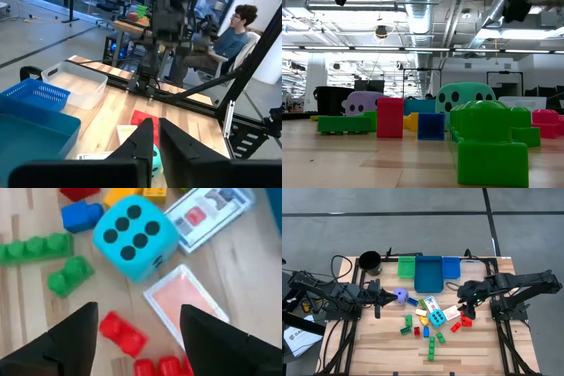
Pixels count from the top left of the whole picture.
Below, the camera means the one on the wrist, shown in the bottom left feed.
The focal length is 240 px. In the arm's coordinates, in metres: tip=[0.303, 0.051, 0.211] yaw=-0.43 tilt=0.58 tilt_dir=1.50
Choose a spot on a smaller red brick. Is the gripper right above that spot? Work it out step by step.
Smaller red brick: pixel (122, 334)
Spot straight below the gripper: (162, 314)
Gap right in the picture ≈ -0.051 m
Gap up in the picture ≈ -0.025 m
Picture right, in the arm's axes = (cos(yaw), sin(yaw)) = (cos(-0.43), sin(-0.43)) = (0.909, -0.417)
Picture up, in the arm's axes = (-sin(yaw), cos(yaw)) = (0.417, 0.909)
Move = gap right * picture right + gap up * picture up = -0.051 * (0.909, -0.417) + (-0.025) * (0.417, 0.909) = (-0.057, -0.001) m
Target = tip + move = (0.303, 0.051) + (-0.057, -0.001) = (0.246, 0.050) m
Length of the move = sqrt((-0.057)^2 + (-0.001)^2) = 0.057 m
Lined up (within 0.02 m)? 0.057 >= 0.02, so no
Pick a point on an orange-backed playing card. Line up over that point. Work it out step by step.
Orange-backed playing card: pixel (187, 295)
Spot straight below the gripper: (162, 314)
Gap right in the picture ≈ 0.032 m
Gap up in the picture ≈ 0.024 m
Picture right, in the arm's axes = (cos(yaw), sin(yaw)) = (cos(-0.43), sin(-0.43)) = (0.909, -0.417)
Picture up, in the arm's axes = (-sin(yaw), cos(yaw)) = (0.417, 0.909)
Move = gap right * picture right + gap up * picture up = 0.032 * (0.909, -0.417) + 0.024 * (0.417, 0.909) = (0.039, 0.008) m
Target = tip + move = (0.303, 0.051) + (0.039, 0.008) = (0.342, 0.059) m
Length of the move = sqrt(0.039^2 + 0.008^2) = 0.040 m
Lined up already (within 0.02 m)? 0.040 >= 0.02, so no
